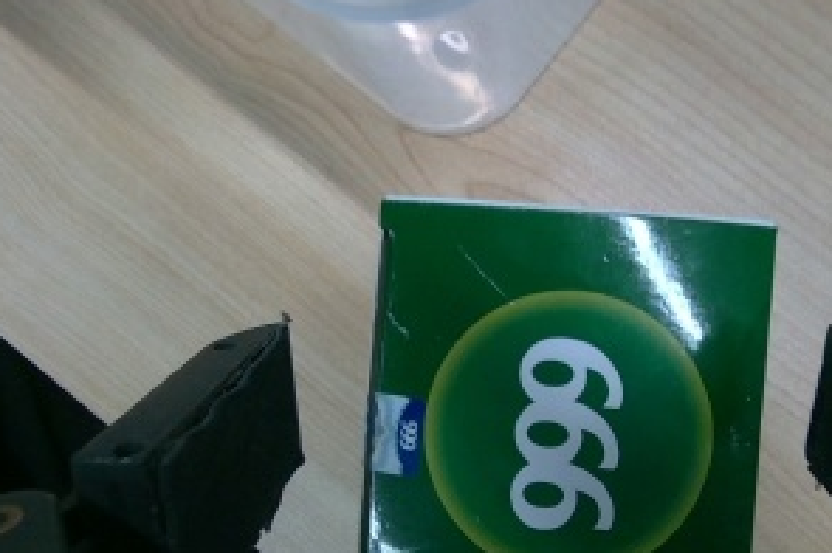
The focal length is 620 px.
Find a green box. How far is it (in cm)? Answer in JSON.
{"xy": [571, 323], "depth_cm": 11.1}
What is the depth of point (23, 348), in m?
0.20
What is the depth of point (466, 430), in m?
0.11
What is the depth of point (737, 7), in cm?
18.9
